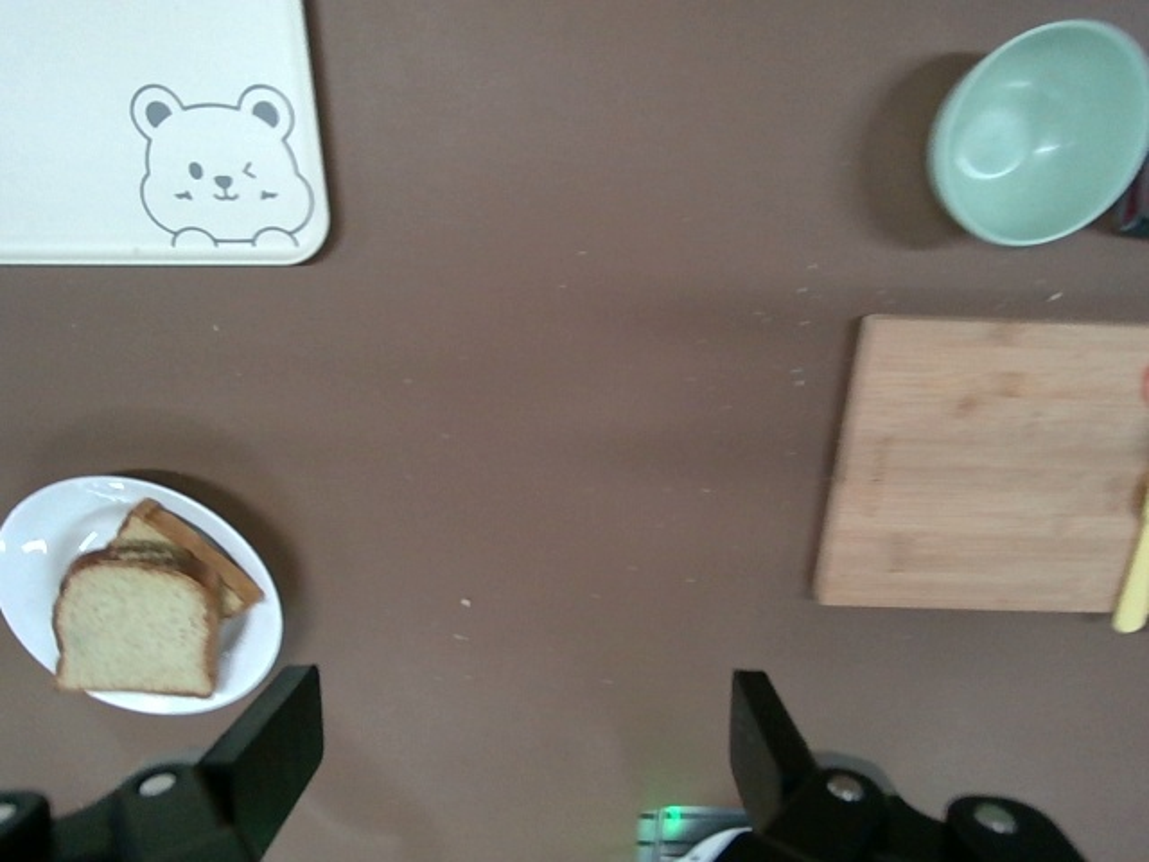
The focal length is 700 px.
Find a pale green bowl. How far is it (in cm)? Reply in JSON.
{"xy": [1038, 142], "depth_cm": 43.4}
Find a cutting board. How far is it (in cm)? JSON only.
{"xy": [991, 467], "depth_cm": 52.0}
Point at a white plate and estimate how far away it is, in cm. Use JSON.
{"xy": [74, 516], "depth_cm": 53.9}
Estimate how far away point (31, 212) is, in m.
0.478
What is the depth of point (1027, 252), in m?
0.477
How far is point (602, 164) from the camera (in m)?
0.462
